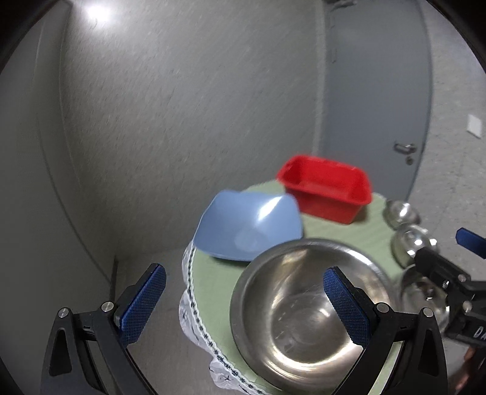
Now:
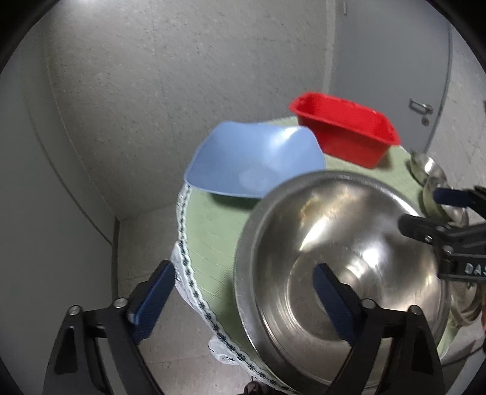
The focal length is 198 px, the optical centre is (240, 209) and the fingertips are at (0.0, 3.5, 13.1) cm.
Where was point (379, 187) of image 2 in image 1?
[344, 249]
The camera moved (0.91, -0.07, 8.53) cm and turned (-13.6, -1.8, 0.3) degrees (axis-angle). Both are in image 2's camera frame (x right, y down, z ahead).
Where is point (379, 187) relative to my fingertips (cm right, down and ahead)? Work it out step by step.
Same point in image 1: (344, 249)
Lens distortion: too large to triangulate
Depth by eye ~ 21.0 cm
Right of the camera ~ 18.3 cm
Down from the camera ~ -2.8 cm
From the fingertips = (right, down, depth) - fingertips = (18.3, -2.8, 21.0) - (0.0, 3.5, 13.1) = (18.3, -6.3, 7.9) cm
If I closed now, would that point be between the fingertips? no
